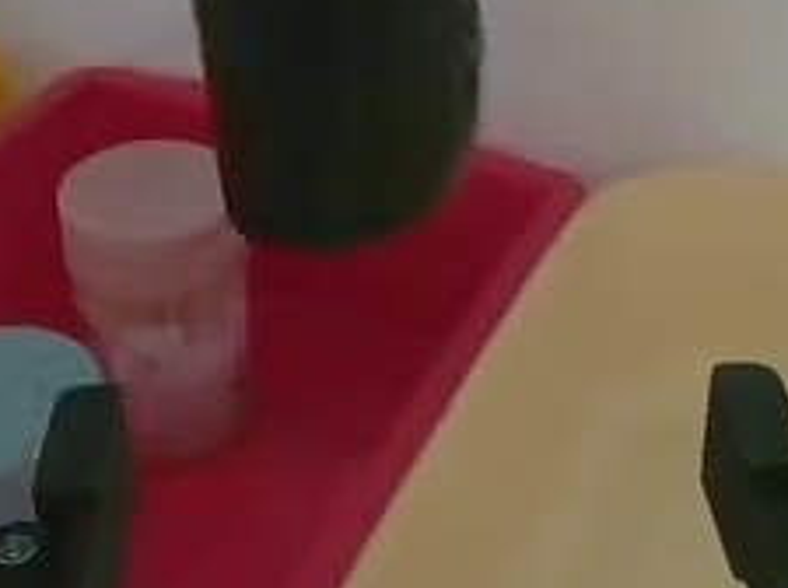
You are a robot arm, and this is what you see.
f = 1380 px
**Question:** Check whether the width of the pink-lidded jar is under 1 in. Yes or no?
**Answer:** No

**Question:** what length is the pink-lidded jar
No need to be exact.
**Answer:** 3 in

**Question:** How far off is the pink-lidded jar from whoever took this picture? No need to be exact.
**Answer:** 14 in

